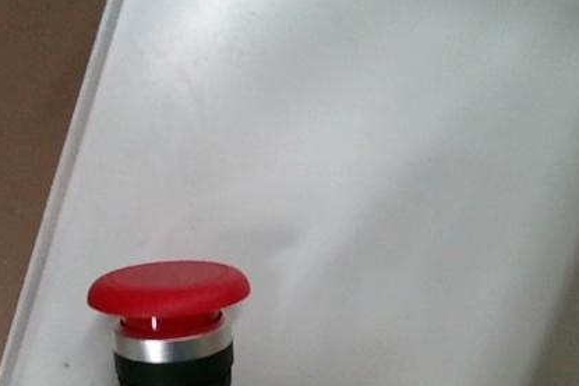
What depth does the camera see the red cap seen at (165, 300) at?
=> 12.1 centimeters
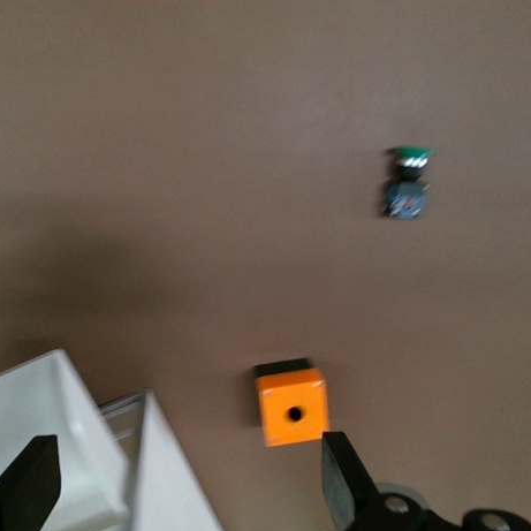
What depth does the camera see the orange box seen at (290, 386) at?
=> 51.4 centimeters
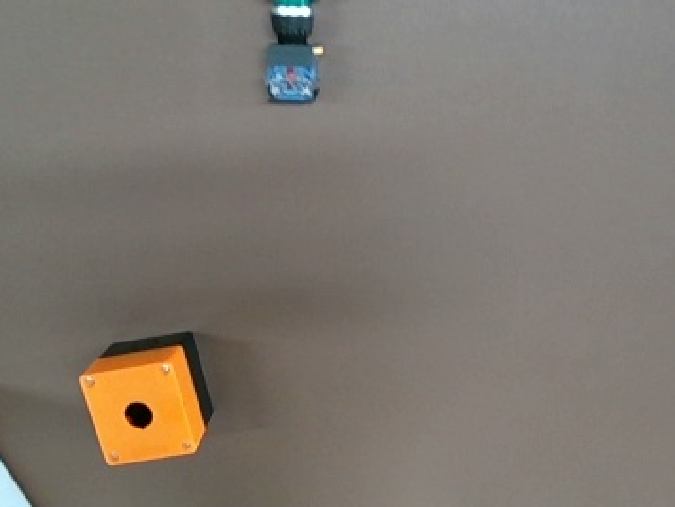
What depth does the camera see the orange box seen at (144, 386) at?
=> 54.5 centimeters
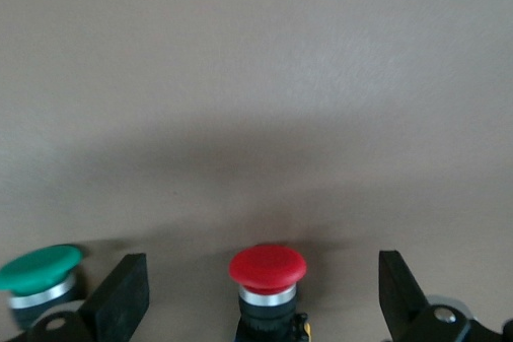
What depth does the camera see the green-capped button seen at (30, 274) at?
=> 19.2 centimeters
